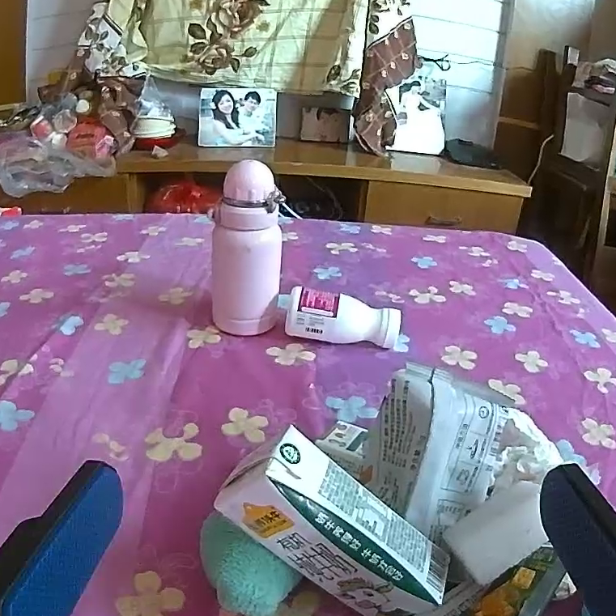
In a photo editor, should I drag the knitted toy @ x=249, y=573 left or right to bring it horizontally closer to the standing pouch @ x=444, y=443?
Right.

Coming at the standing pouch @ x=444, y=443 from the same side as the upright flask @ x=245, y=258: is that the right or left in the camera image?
Left.

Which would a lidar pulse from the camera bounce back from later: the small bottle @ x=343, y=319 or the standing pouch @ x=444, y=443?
The small bottle.

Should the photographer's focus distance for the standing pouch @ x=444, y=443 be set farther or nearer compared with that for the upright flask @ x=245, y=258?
Nearer.

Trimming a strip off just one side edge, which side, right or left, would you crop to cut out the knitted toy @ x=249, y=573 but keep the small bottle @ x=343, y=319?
Left.

